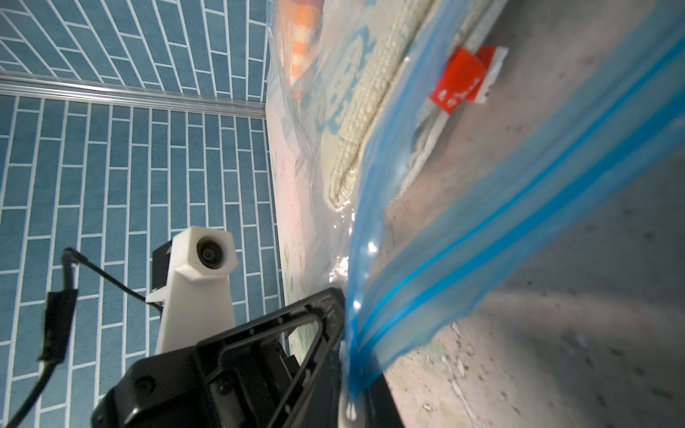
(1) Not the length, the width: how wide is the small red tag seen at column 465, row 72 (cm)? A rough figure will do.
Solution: 1
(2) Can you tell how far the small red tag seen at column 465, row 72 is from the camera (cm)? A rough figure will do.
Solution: 8
